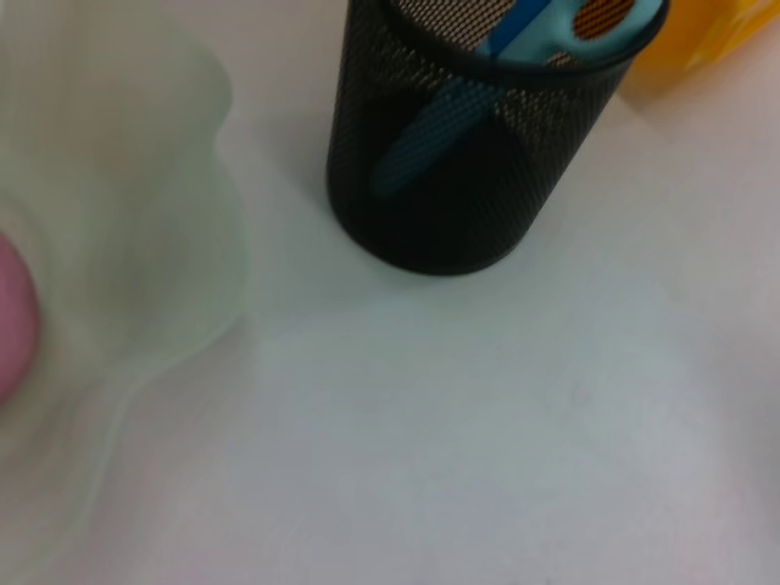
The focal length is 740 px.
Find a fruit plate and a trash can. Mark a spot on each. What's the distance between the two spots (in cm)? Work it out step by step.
Fruit plate: at (170, 244), depth ≈ 25.4 cm
Trash can: at (724, 37), depth ≈ 27.3 cm
Offset across the image ≈ 21.1 cm
Depth offset = 27.3 − 25.4 = 1.9 cm
Distance = √(offset across the image² + depth offset²) = √(21.1² + 1.9²) = 21.2 cm
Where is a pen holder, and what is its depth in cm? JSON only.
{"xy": [451, 172], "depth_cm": 22.5}
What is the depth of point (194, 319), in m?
0.245
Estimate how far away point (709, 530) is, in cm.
24.1
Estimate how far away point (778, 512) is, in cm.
24.8
